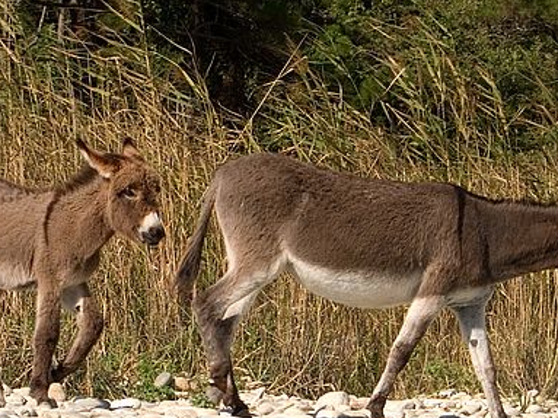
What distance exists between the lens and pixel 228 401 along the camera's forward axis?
60.6 feet

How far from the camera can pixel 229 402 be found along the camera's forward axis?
18482 mm

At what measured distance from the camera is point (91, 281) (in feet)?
74.4

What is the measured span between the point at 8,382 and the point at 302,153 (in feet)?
17.9

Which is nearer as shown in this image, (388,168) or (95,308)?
(95,308)

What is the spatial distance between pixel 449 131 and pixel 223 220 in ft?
29.4

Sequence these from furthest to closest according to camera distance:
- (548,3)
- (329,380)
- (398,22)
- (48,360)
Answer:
(548,3) → (398,22) → (329,380) → (48,360)

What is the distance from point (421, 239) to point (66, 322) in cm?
455

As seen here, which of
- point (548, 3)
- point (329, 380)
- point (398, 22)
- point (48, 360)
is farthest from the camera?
point (548, 3)

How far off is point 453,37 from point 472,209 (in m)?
13.2

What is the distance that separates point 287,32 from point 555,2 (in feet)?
26.8

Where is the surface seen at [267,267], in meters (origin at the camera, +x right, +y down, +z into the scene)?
(-0.07, 0.33, 18.34)

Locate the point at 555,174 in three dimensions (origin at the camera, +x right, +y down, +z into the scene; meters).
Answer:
(2.21, -0.28, 25.96)

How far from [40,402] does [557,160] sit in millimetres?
9333

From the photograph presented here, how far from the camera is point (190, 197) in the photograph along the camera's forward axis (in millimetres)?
23878

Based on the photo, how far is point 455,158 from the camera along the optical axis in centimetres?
2657

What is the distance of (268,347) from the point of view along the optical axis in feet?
73.9

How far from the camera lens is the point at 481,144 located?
26.7 metres

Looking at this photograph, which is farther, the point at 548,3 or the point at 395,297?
the point at 548,3

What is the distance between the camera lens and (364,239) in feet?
60.2

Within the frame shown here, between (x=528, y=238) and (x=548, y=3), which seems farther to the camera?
(x=548, y=3)

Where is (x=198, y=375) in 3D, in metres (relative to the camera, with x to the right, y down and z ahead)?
(-0.54, 1.11, 21.76)

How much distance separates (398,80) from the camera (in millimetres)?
25266
